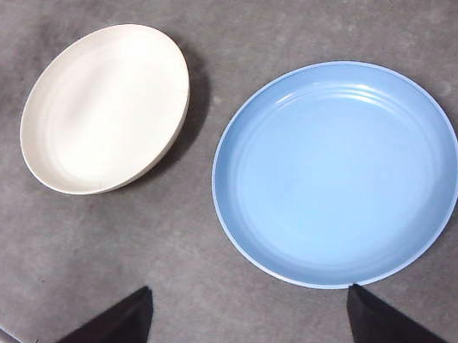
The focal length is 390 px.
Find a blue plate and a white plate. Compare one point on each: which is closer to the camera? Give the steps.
Blue plate: at (337, 171), depth ≈ 33.8 cm
White plate: at (106, 107), depth ≈ 43.4 cm
Compare the depths: 33.8 < 43.4
Answer: blue plate
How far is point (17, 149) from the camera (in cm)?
46.2
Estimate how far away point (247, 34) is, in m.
0.417
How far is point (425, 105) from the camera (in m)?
0.316
